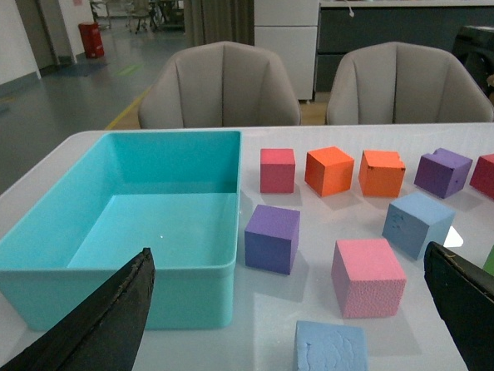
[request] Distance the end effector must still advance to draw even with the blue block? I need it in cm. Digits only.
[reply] 25.5
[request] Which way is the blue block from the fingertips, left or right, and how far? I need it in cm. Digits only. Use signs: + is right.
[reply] 20.3
